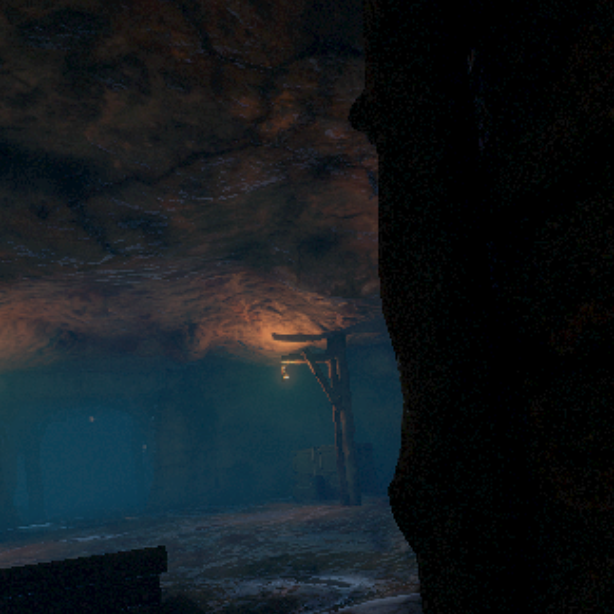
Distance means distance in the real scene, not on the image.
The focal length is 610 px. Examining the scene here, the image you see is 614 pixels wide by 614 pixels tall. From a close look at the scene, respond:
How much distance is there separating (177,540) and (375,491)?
8.68 metres

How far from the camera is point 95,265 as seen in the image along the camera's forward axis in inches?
389

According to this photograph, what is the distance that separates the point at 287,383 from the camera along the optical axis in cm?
2385

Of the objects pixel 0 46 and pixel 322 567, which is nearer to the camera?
pixel 0 46

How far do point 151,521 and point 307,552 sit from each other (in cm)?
945

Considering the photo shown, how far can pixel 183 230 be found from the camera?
379 inches

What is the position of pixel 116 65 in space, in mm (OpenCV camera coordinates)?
(-1582, -2015, 6112)

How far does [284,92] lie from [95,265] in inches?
187

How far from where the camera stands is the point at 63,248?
360 inches

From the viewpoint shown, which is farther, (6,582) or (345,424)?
(345,424)

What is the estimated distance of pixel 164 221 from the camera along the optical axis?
9.15m

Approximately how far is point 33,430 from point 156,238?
66.4 feet

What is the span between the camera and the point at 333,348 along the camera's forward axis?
16.8 m

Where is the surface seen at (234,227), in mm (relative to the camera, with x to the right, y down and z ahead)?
(-1020, -1114, 9798)

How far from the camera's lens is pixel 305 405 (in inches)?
962

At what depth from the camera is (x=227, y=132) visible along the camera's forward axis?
7080 millimetres

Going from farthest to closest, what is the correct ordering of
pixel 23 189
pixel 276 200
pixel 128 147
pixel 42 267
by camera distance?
pixel 42 267 > pixel 276 200 > pixel 23 189 > pixel 128 147

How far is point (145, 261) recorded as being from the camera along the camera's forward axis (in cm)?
1036

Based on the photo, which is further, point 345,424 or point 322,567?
point 345,424

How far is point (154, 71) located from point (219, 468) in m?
19.2

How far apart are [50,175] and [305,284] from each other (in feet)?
16.4

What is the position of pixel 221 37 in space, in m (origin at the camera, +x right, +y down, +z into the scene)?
(-0.65, -2.17, 5.73)

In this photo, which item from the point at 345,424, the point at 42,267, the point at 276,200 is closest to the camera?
the point at 276,200
